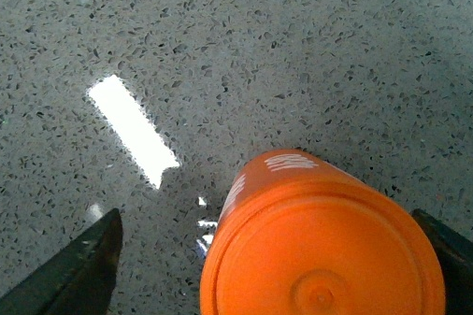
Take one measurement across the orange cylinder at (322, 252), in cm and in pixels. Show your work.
True span ~ 4.1 cm
Endpoints: (208, 252), (434, 252)
Apparent span = 434 - 208 = 226 px
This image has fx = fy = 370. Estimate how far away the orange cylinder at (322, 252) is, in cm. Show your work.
Depth = focal length * true span / apparent span = 370 * 4.1 / 226 = 6.7 cm
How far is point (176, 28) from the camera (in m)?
0.149
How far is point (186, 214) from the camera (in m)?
0.150
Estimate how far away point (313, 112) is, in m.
0.146
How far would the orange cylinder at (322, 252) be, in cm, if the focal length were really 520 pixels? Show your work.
Depth = focal length * true span / apparent span = 520 * 4.1 / 226 = 9.4 cm
